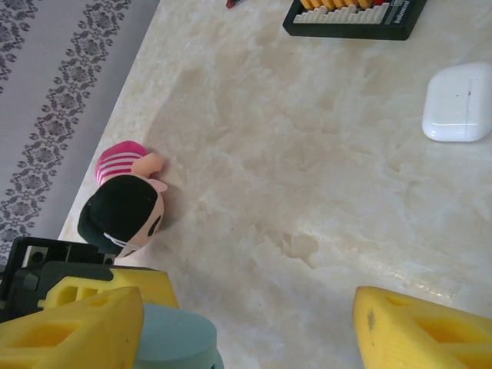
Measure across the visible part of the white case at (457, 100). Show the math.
True size ≈ 5.8 cm
Opposite edges: (457, 65), (457, 141)
Apparent size = 141 − 65 = 76 px
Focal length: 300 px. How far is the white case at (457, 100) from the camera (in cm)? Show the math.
Distance from the camera = focal length × true size / apparent size = 300 × 5.8 / 76 = 22.9 cm
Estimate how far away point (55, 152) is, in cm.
62.2
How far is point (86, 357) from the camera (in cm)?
6.3
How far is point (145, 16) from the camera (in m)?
0.66
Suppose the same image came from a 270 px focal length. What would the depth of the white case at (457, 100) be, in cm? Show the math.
Distance from the camera = focal length × true size / apparent size = 270 × 5.8 / 76 = 20.6 cm
